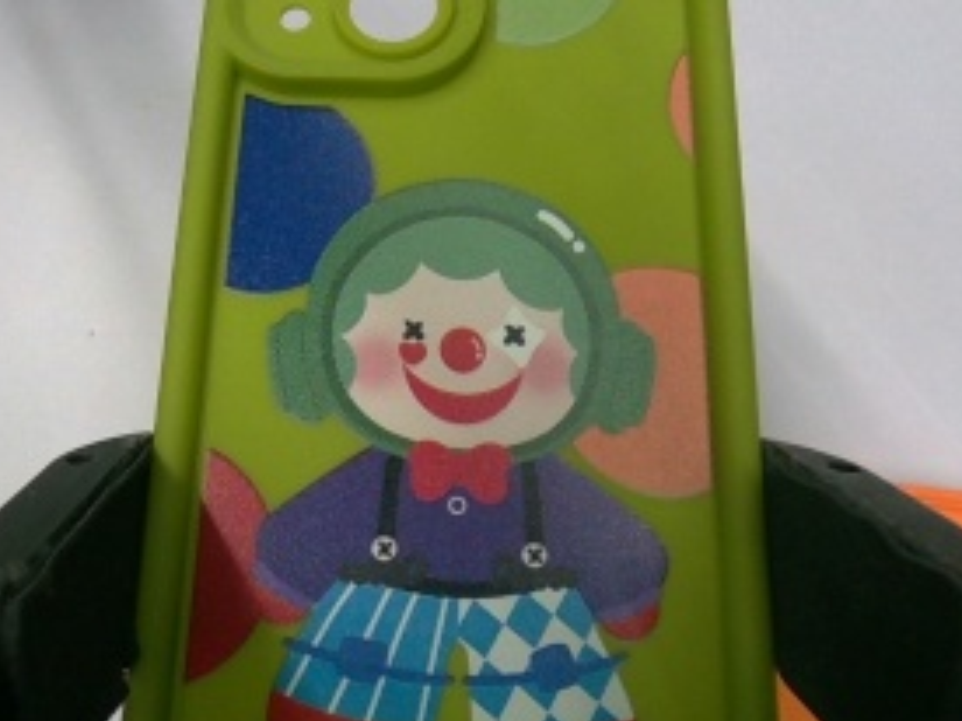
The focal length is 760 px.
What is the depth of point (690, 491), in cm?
8.3
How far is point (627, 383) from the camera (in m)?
0.09
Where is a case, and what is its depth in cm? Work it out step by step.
Position in the image: (460, 460)
Edges: (159, 420), (753, 420)
Size in the image = 753 - 159 = 594 px
Physical size ≈ 6.6 cm
Depth = focal length * physical size / size in the image = 760 * 6.6 / 594 = 8.4 cm
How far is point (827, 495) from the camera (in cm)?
7.2
